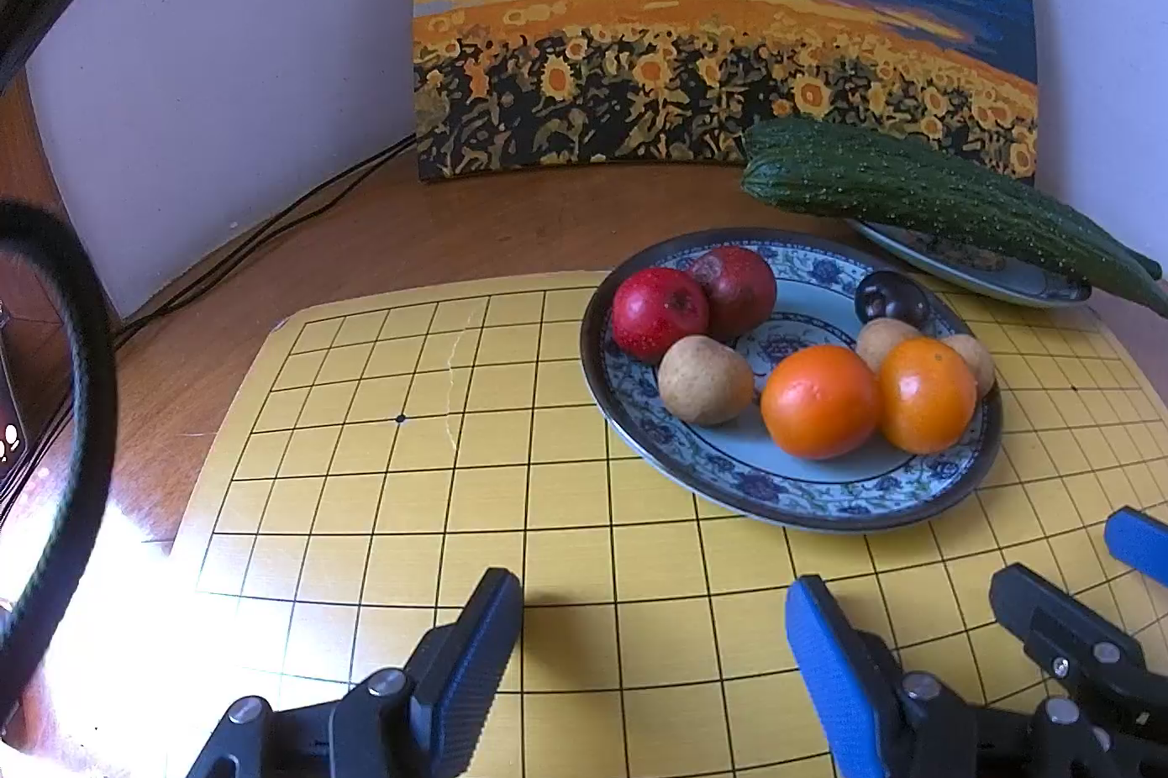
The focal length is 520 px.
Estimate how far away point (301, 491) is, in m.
0.141
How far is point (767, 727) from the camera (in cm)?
10.4
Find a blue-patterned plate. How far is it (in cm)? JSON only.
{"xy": [875, 487], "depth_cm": 13.8}
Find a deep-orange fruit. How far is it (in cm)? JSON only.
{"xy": [819, 401], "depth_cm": 12.7}
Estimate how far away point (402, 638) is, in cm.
11.5
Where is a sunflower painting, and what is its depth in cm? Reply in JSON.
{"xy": [595, 18], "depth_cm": 25.0}
